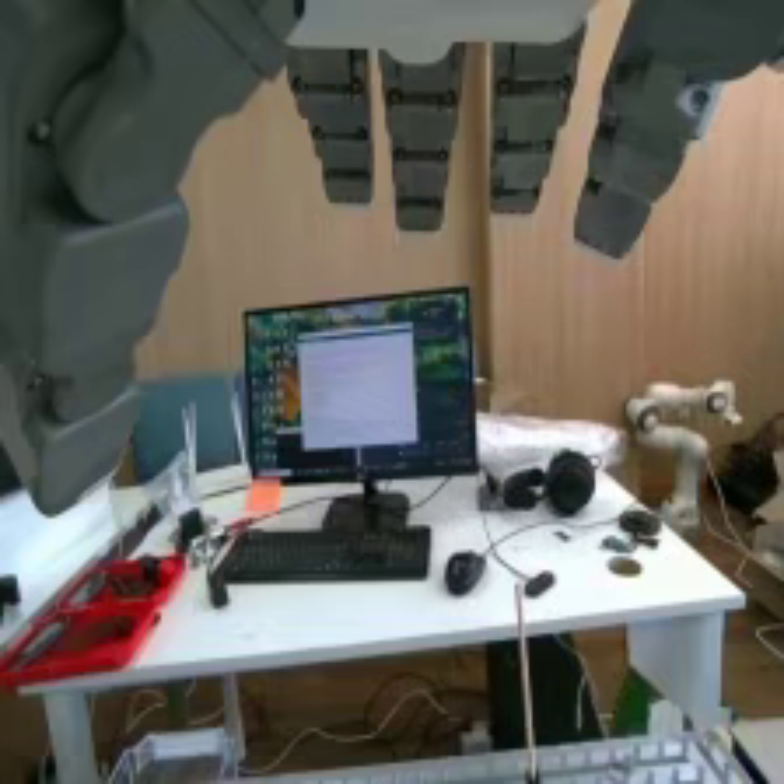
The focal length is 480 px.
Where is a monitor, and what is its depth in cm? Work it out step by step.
Location: (379, 386)
Edges: (251, 408), (475, 398)
Span in pixels = √((475 − 251)² + (408 − 398)²) = 224 px
True span ≈ 53.2 cm
Depth = focal length × true span / span in pixels = 480 × 53.2 / 224 = 114.0 cm
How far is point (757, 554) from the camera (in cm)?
196.8
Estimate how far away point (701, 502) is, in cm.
286.4
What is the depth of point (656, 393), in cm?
249.4
